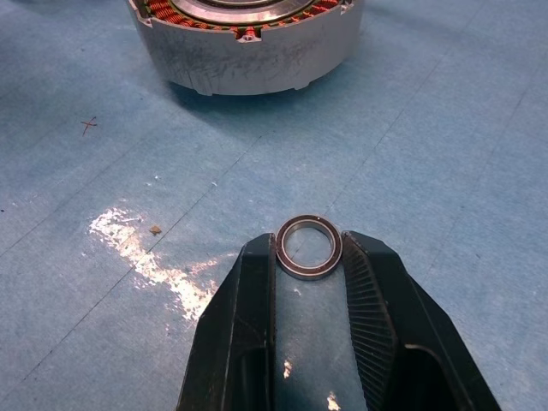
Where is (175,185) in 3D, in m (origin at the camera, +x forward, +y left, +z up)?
(0.119, 0.033, 0.007)

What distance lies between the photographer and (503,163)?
0.123 m

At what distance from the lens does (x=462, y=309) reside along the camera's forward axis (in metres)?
0.096

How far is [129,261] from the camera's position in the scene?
0.105 meters

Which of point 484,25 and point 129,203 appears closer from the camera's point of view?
point 129,203

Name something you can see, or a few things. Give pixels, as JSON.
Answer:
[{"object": "small dark ring", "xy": [308, 247]}]

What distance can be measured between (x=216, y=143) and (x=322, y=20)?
5.6 cm

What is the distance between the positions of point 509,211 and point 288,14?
0.333 ft

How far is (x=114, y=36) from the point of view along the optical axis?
164mm

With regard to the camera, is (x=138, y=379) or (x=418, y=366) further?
(x=138, y=379)

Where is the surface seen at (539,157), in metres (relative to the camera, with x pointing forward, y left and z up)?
(0.124, -0.100, 0.018)

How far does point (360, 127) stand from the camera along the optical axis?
0.432 feet

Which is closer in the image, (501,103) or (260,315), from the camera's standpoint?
(260,315)

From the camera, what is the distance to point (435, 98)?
140mm

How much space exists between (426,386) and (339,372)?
0.031m

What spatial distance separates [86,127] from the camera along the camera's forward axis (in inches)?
5.28

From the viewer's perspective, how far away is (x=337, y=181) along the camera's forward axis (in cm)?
11.9

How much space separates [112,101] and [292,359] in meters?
0.123
